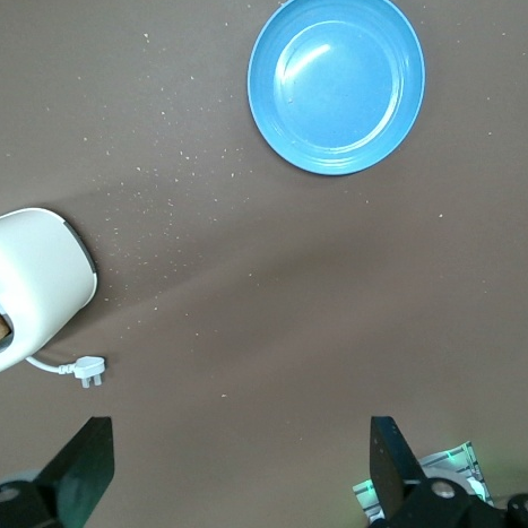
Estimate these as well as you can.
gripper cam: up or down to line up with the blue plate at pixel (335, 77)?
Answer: Head up to aim at the blue plate at pixel (335, 77).
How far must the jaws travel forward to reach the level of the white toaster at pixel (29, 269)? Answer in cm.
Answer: The white toaster at pixel (29, 269): 24.2 cm.
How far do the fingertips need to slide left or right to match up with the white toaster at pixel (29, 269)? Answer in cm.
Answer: About 21.3 cm left, I think.
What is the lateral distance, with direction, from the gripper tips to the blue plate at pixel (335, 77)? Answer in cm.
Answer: About 8.3 cm right, I think.
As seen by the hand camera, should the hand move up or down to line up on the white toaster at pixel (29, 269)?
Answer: Looks like up.
